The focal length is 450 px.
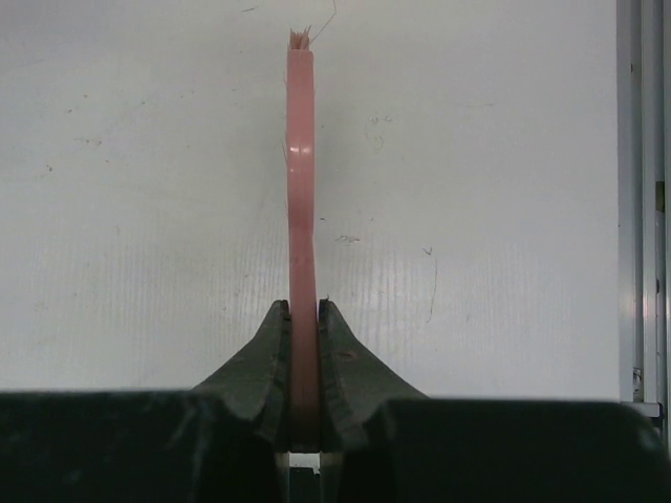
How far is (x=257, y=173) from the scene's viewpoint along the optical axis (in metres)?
0.340

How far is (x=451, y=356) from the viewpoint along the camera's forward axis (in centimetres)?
33.4

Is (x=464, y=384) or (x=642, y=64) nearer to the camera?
(x=464, y=384)

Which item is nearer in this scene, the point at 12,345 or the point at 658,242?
the point at 12,345

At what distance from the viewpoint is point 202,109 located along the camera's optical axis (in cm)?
34.3

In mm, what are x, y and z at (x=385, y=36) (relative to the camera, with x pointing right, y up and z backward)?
(38, 166, -351)

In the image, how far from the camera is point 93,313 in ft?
1.078

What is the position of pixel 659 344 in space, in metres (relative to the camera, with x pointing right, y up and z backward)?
(0.251, -0.072, -0.361)

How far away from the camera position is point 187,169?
0.339 metres

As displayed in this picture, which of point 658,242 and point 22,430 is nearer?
point 22,430

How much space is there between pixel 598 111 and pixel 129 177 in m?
0.359

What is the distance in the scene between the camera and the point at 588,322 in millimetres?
339

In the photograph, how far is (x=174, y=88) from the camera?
343 mm

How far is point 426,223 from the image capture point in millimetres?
341

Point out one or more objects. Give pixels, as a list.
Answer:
- pink brush (301, 178)

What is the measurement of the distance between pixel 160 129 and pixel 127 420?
13.68 inches

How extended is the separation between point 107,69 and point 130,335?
20.7cm

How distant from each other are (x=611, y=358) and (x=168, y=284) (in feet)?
1.084
